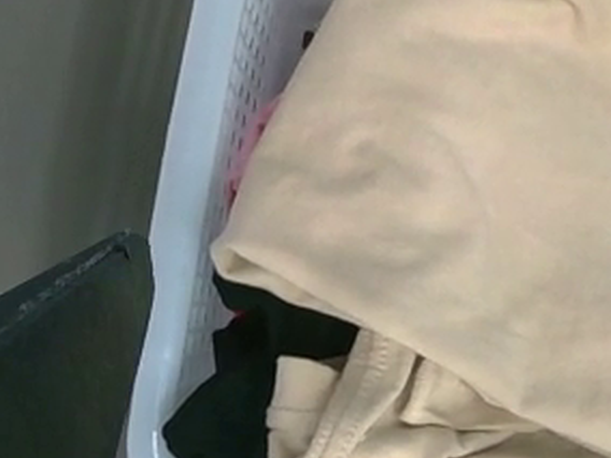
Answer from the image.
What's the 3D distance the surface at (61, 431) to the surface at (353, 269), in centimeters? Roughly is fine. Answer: 19 centimeters.
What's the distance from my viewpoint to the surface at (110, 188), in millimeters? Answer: 407 millimeters.
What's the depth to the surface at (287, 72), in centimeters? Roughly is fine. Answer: 41 centimeters.
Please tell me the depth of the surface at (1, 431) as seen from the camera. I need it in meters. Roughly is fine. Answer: 0.10 meters.
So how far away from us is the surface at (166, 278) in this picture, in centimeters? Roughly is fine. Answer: 30 centimeters.
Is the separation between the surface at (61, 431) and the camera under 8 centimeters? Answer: No.
